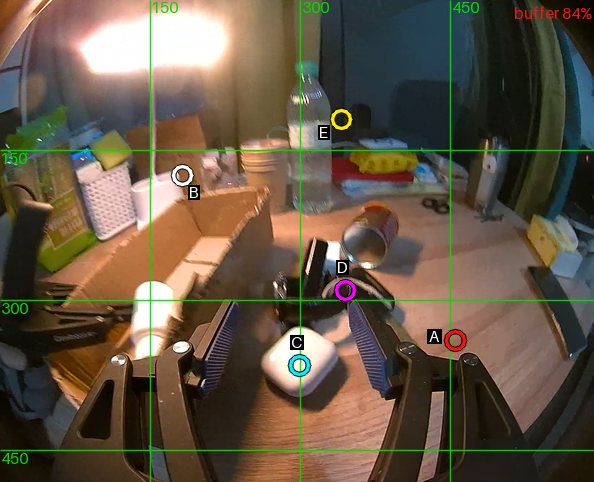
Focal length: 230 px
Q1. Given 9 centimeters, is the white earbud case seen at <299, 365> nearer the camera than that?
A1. no

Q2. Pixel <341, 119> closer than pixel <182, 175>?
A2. no

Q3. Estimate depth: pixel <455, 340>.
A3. 15.9 centimeters

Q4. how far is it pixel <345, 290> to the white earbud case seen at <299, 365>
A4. 7.5 centimeters

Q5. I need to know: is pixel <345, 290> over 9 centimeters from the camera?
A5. yes

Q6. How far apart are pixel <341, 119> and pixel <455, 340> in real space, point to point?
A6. 56.7 centimeters

